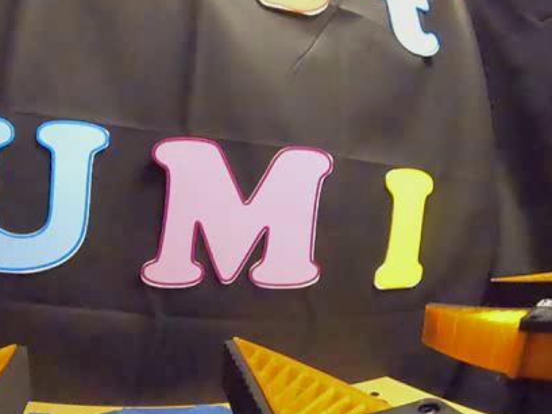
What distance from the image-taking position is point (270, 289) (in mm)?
845

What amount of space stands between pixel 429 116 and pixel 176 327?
804 millimetres

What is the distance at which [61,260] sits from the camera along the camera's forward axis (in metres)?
0.663

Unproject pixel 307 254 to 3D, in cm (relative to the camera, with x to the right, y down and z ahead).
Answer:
(6.5, 10.6, 86.2)

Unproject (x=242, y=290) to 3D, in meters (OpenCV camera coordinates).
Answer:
(-0.058, 0.182, 0.820)

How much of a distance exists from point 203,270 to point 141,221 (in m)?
0.157

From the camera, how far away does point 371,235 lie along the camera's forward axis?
950mm

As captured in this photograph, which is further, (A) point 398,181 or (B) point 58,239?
(A) point 398,181

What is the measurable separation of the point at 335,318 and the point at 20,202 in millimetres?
695

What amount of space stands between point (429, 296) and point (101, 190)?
2.759ft

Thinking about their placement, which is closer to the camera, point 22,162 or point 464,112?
point 22,162

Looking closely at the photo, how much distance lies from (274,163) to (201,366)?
0.467 m

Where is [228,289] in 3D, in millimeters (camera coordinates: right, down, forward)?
(-83, 177, 809)

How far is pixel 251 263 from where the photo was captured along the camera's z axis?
827mm

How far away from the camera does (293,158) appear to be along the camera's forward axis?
33.25 inches

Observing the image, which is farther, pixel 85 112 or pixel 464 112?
pixel 464 112

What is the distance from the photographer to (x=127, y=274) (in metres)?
0.723

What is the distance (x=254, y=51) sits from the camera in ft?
2.702

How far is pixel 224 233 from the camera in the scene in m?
0.797

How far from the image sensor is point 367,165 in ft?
3.090

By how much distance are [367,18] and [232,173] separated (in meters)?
0.567
